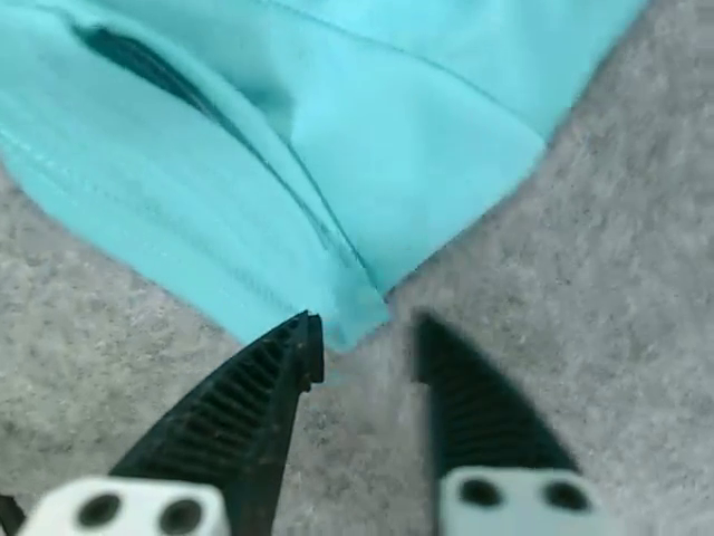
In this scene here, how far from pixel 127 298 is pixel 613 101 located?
0.147 meters

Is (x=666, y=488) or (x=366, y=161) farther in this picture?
(x=666, y=488)

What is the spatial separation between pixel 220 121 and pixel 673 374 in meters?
0.173

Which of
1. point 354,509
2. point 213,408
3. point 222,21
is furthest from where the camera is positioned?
point 354,509

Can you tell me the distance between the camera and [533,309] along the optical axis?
0.535ft

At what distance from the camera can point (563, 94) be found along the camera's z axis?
5.47 inches

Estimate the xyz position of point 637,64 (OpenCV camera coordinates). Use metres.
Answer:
(0.078, -0.054, 0.139)

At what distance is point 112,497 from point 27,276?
3.51 inches

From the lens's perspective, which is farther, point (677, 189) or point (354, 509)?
point (354, 509)

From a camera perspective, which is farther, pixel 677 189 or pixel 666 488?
pixel 666 488

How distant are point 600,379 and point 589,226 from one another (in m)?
0.058

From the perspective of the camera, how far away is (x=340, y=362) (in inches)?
6.37

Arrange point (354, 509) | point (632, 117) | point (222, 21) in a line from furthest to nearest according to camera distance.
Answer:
1. point (354, 509)
2. point (632, 117)
3. point (222, 21)

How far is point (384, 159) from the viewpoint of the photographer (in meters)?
0.137

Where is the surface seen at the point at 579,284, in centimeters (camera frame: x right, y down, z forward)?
(7.3, 0.7, 16.1)

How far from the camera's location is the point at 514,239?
0.153 metres

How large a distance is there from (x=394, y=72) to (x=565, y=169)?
58 millimetres

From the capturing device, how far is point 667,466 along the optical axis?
19.7 cm

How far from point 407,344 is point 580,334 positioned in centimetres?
5.8

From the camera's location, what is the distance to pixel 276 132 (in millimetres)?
132

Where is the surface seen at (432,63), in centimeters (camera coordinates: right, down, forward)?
(2.1, -5.1, 13.1)

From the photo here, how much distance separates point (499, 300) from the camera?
0.526 feet

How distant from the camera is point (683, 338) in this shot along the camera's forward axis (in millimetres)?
174
